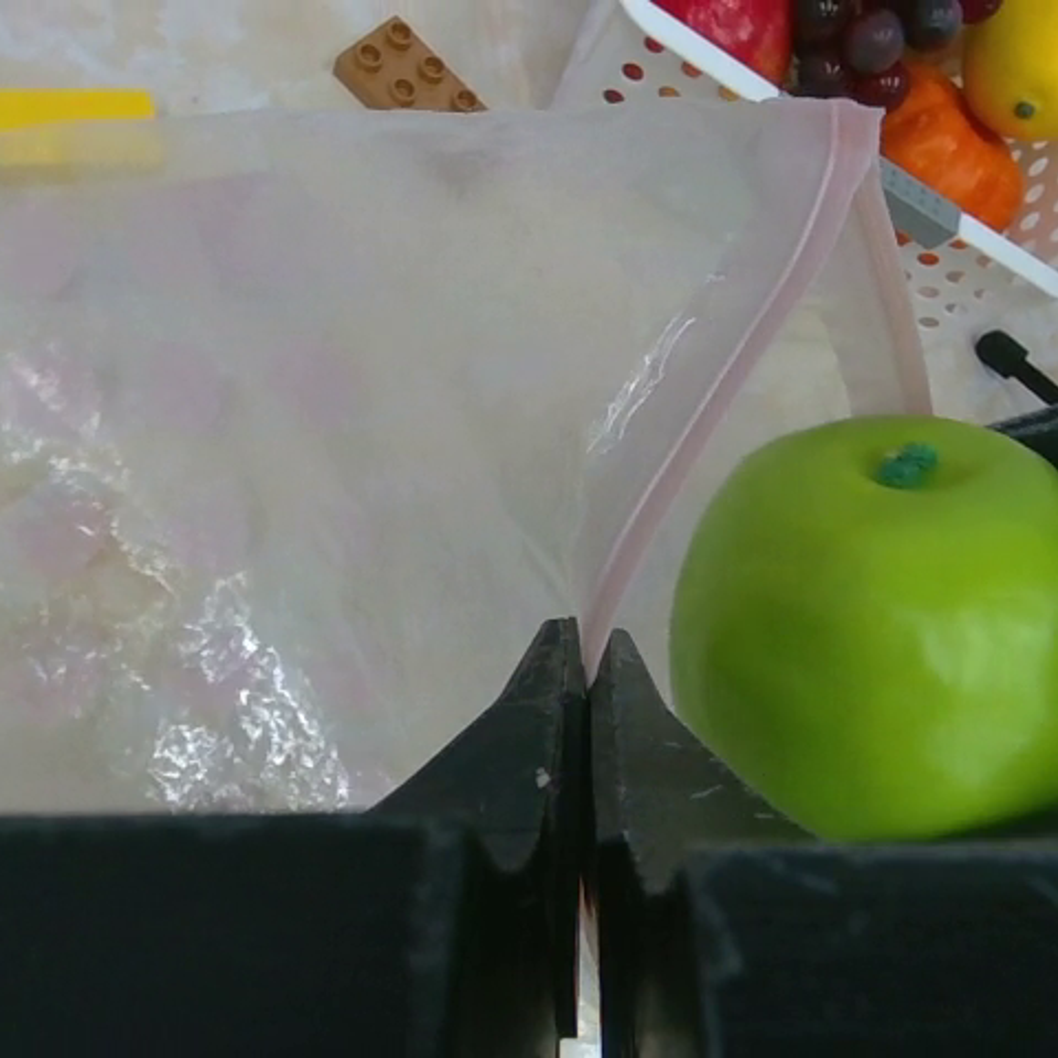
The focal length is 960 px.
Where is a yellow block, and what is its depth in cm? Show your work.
Pixel: (27, 131)
Edge pixels: (65, 89), (65, 166)
Apparent size = 166 - 89 = 77 px
True size ≈ 2.3 cm
Distance = focal length * true size / apparent size = 960 * 2.3 / 77 = 28.7 cm
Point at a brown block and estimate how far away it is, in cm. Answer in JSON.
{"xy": [391, 67], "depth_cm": 33.7}
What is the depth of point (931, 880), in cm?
3.3
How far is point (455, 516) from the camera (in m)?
0.321
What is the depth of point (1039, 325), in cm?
46.6
